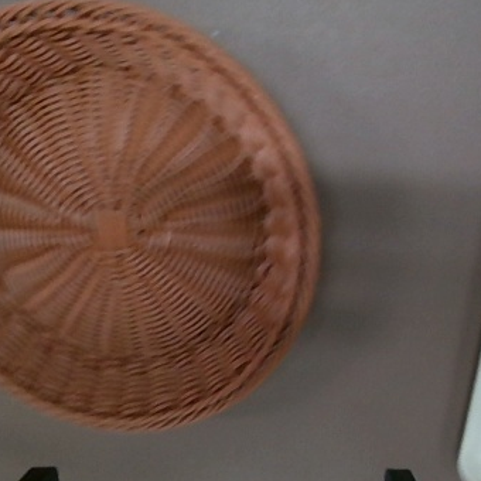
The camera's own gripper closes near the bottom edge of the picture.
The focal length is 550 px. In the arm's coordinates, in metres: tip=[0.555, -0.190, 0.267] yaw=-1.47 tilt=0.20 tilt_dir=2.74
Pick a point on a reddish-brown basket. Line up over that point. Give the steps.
Reddish-brown basket: pixel (103, 203)
Where the gripper would land: (278, 265)
Error right in the picture: about -0.127 m
Error up in the picture: about 0.039 m
Picture right, in the arm's axes = (cos(yaw), sin(yaw)) = (cos(-1.47), sin(-1.47)) = (0.101, -0.995)
Picture up, in the arm's axes = (-sin(yaw), cos(yaw)) = (0.995, 0.101)
Move = error right * picture right + error up * picture up = -0.127 * (0.101, -0.995) + 0.039 * (0.995, 0.101) = (0.026, 0.130) m
Target = tip + move = (0.555, -0.190) + (0.026, 0.130) = (0.581, -0.060) m
Length of the move = sqrt(0.026^2 + 0.130^2) = 0.133 m
Lined up before the move (within 0.02 m)? 0.133 >= 0.02, so no
